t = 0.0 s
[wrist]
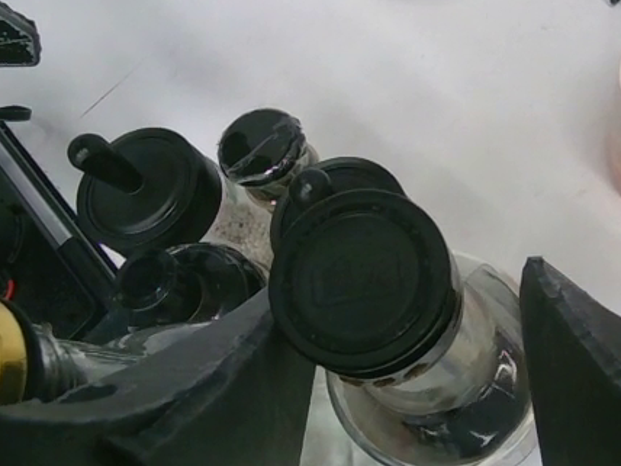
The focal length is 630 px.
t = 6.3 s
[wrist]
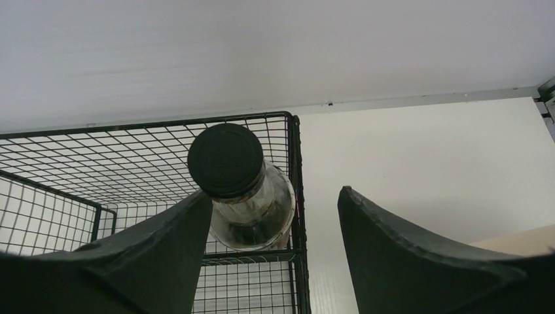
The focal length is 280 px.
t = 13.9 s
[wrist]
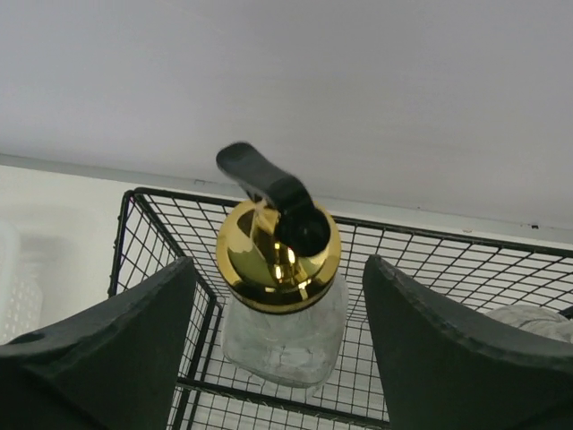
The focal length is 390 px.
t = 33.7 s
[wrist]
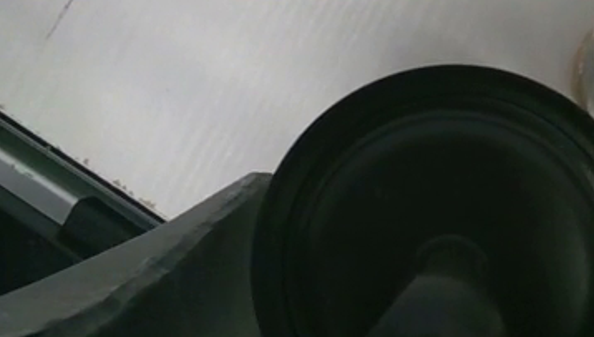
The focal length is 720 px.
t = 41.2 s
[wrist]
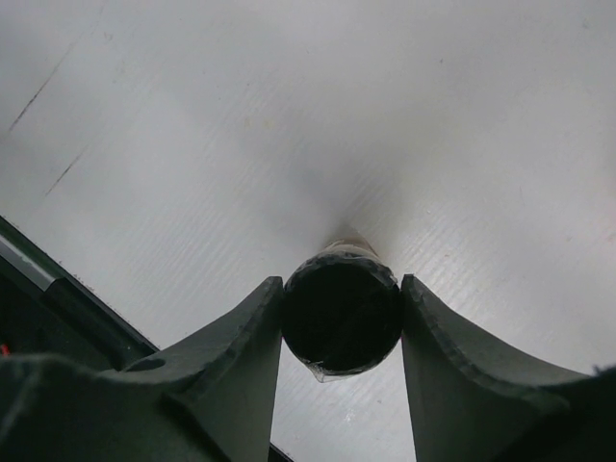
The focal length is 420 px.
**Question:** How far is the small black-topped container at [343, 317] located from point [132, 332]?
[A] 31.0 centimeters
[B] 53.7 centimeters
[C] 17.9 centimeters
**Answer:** [C] 17.9 centimeters

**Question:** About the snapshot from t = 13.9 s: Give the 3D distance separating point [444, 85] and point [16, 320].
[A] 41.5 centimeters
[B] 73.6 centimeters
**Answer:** [A] 41.5 centimeters

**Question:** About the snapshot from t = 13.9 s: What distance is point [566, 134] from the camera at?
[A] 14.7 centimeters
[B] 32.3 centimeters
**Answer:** [B] 32.3 centimeters

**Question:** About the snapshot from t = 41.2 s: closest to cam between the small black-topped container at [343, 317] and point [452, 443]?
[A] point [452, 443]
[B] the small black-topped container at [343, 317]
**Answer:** [A] point [452, 443]

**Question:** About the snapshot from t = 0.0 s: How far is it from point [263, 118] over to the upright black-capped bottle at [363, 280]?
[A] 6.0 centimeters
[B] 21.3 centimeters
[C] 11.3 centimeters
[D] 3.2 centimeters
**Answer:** [B] 21.3 centimeters

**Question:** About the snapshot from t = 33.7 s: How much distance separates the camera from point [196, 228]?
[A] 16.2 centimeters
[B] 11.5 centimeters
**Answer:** [B] 11.5 centimeters

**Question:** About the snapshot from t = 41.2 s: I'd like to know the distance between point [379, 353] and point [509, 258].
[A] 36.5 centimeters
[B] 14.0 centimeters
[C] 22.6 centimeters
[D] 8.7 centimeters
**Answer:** [B] 14.0 centimeters

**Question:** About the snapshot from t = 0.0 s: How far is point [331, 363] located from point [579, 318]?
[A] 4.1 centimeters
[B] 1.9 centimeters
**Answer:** [A] 4.1 centimeters

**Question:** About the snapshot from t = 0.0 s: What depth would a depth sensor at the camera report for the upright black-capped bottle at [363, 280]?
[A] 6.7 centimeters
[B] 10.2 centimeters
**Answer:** [B] 10.2 centimeters

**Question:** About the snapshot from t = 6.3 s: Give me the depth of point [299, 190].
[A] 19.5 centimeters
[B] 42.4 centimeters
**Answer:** [A] 19.5 centimeters

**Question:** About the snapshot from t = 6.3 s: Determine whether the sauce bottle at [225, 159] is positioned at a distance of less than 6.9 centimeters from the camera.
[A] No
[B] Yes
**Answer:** [A] No

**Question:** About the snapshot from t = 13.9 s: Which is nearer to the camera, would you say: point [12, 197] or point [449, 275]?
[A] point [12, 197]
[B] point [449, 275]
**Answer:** [B] point [449, 275]

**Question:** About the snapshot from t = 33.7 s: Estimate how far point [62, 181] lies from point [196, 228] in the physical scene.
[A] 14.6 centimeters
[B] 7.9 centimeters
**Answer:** [A] 14.6 centimeters

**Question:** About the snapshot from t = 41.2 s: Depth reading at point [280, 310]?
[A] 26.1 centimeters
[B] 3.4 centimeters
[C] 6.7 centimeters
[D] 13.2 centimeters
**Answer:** [D] 13.2 centimeters

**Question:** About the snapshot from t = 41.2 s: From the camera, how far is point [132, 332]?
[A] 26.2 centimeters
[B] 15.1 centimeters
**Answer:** [A] 26.2 centimeters

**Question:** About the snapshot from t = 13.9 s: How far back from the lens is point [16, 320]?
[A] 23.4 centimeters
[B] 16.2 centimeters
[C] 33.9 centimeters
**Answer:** [C] 33.9 centimeters

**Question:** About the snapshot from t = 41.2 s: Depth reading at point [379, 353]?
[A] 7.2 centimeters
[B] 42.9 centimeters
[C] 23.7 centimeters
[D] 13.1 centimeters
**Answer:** [D] 13.1 centimeters

